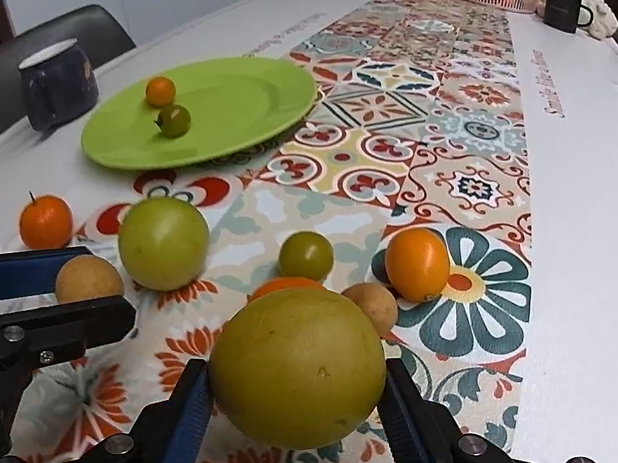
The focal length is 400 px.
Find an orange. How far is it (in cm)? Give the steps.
Position in the image: (417, 253)
Opposite edges: (387, 273), (448, 255)
Size in the image = sqrt((448 - 387)^2 + (273 - 255)^2) = 64 px
Real size ≈ 3.1 cm
Depth = focal length * real size / size in the image = 400 * 3.1 / 64 = 19.4 cm
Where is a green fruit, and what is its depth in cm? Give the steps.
Position in the image: (164, 236)
Opposite edges: (152, 289), (172, 197)
Size in the image = sqrt((172 - 152)^2 + (289 - 197)^2) = 94 px
Real size ≈ 4.7 cm
Depth = focal length * real size / size in the image = 400 * 4.7 / 94 = 20.0 cm
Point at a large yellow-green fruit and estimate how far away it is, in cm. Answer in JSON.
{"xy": [297, 368], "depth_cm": 10.0}
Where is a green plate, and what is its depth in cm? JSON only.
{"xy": [243, 101], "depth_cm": 35.7}
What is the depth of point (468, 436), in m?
0.08
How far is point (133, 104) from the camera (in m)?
0.37
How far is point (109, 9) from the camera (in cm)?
94.2
